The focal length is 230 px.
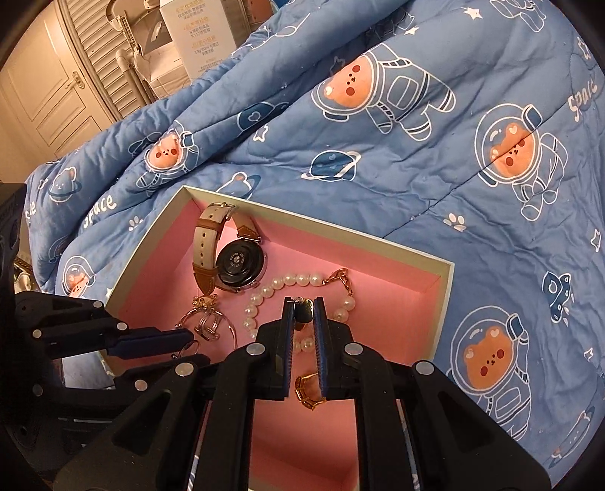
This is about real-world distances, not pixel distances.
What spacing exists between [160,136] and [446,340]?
33.8 cm

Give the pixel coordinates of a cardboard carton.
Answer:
(197,30)

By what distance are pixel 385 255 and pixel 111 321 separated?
0.172 meters

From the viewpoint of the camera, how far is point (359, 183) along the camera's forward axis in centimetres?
19.8

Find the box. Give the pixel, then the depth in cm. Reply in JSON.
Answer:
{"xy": [151, 241], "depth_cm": 15.3}

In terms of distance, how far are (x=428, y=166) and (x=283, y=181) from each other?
131 millimetres

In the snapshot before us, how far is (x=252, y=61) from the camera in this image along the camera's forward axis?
16.1 cm

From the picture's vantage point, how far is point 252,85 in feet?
0.565

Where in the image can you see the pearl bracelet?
(287, 280)

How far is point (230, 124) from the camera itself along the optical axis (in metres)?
0.197

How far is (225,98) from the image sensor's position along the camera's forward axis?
18.0cm

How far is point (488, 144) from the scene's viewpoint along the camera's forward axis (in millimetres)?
126

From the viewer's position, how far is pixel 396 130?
0.541 ft

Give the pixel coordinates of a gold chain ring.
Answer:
(308, 393)

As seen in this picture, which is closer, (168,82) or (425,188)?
(425,188)

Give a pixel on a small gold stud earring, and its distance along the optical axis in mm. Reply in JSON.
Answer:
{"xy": [304, 310], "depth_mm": 120}

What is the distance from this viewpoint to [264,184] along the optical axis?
0.213 m

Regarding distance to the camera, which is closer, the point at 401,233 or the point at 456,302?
the point at 456,302

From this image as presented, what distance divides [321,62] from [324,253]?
0.182m

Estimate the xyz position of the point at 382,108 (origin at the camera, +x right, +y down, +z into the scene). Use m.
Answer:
(0.062, -0.104, 0.150)

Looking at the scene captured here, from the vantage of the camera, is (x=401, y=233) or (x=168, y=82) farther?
(x=168, y=82)

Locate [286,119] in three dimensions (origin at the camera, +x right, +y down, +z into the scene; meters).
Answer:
(-0.014, -0.115, 0.193)
